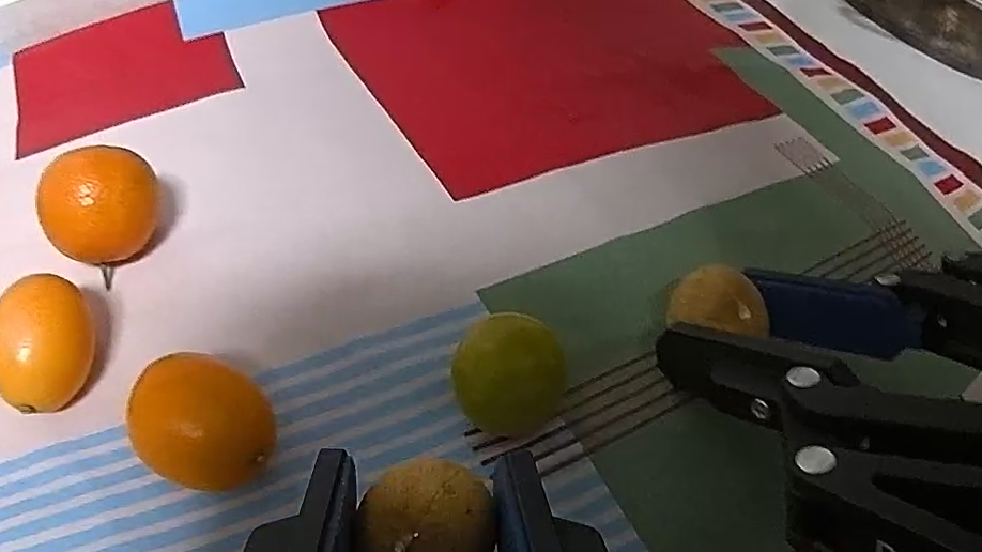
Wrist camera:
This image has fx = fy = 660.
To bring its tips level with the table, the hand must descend 1.9 centimetres.
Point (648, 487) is 0.0 centimetres above the table.
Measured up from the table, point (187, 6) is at 1.5 centimetres.
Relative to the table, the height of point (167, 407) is 2.5 centimetres.
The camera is 14.2 centimetres above the table.
